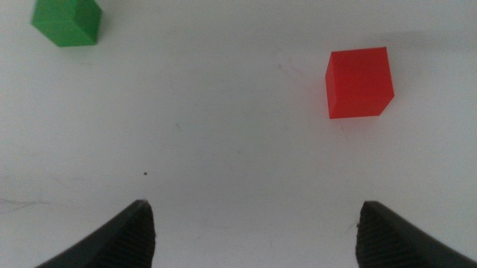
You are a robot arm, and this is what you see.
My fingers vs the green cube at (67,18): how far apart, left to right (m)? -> 0.191 to the left
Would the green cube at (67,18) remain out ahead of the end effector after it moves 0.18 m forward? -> Yes
